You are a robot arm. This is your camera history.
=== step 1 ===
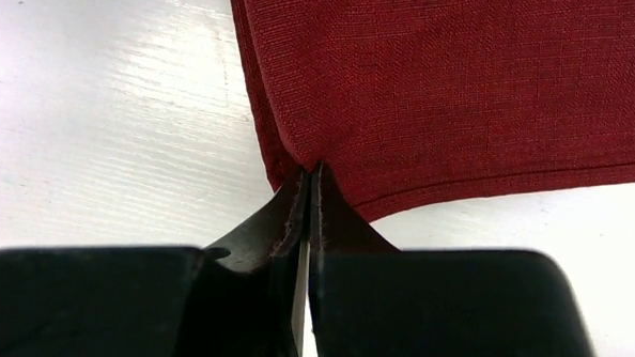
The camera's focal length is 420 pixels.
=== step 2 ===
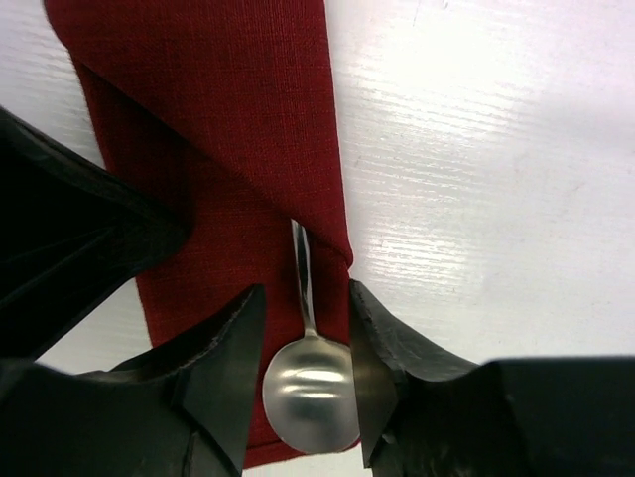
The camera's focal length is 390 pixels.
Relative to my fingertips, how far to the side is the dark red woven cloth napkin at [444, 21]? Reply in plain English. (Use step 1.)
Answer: For the dark red woven cloth napkin at [444, 21]: 4.8 cm right.
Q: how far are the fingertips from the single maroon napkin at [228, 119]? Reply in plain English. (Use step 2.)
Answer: Estimated at 6.8 cm.
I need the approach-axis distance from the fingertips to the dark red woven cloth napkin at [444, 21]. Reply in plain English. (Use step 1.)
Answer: Estimated 4.6 cm.
